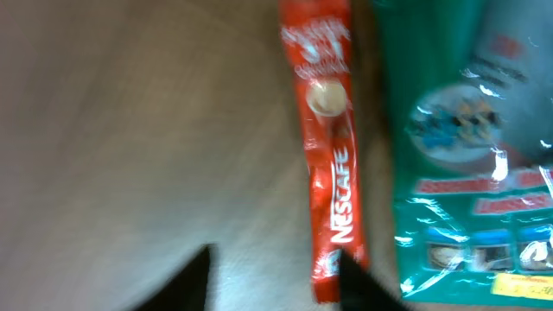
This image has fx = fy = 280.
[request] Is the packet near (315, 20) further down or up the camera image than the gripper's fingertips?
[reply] up
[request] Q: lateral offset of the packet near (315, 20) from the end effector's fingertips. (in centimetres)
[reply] 2 right
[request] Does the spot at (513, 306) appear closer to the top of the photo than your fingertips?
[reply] no
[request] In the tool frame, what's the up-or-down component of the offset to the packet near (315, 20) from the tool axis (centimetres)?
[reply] 7 up
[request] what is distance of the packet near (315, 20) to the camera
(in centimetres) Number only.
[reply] 13
